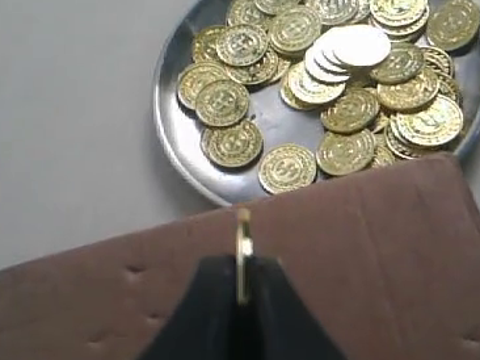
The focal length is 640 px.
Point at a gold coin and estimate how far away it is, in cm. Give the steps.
Position in the image: (287, 167)
Opposite edges: (259, 174), (315, 160)
Span in the image = √((315 − 259)² + (174 − 160)²) = 58 px
True span ≈ 3.3 cm
Distance = focal length × true span / span in the image = 640 × 3.3 / 58 = 36.4 cm
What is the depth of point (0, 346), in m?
0.24
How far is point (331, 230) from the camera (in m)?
0.24
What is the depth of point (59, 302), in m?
0.25
